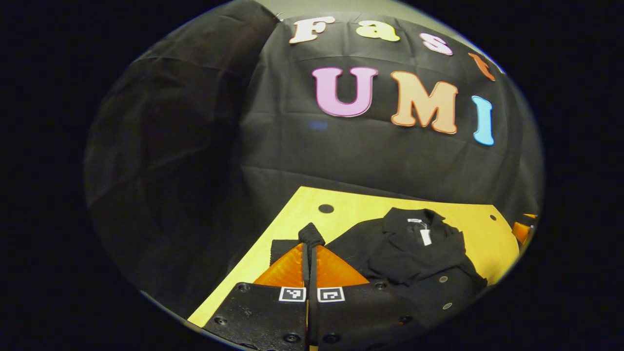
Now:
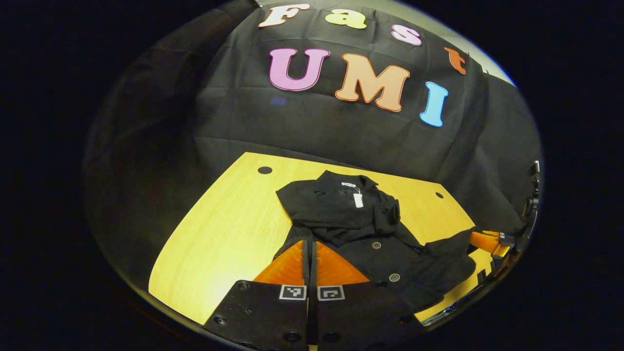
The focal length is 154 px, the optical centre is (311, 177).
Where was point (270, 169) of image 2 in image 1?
[331, 208]
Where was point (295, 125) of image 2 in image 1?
[352, 154]
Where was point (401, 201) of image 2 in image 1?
[465, 233]
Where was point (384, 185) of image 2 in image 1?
[448, 217]
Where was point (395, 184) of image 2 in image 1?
[456, 214]
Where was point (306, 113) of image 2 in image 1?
[363, 142]
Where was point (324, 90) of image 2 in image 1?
[378, 115]
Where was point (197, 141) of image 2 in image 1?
[244, 170]
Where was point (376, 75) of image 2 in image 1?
[428, 94]
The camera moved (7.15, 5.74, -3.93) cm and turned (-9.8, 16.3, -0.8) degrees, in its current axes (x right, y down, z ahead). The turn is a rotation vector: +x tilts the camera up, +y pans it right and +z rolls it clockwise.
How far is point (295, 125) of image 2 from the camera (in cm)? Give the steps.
Same point in image 1: (352, 154)
Lens distortion: too large to triangulate
Depth ≈ 70.3 cm
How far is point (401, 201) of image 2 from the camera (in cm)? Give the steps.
Same point in image 1: (465, 233)
Lens distortion: too large to triangulate
Depth ≈ 48.3 cm
